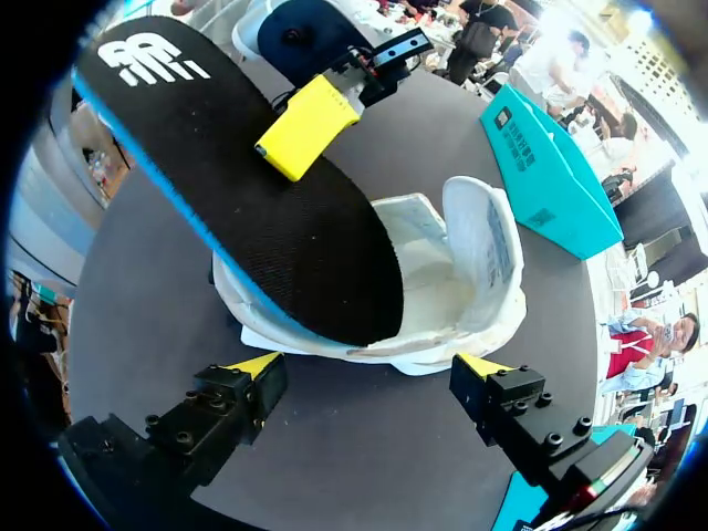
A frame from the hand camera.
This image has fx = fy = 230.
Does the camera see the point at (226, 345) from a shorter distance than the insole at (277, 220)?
nope
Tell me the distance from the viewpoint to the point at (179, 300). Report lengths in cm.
17.0 centimetres
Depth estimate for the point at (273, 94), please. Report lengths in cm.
30.5 centimetres
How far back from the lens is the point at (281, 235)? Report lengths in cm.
7.2 centimetres
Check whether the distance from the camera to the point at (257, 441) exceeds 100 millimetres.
yep
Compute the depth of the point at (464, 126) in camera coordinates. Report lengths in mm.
423 millimetres
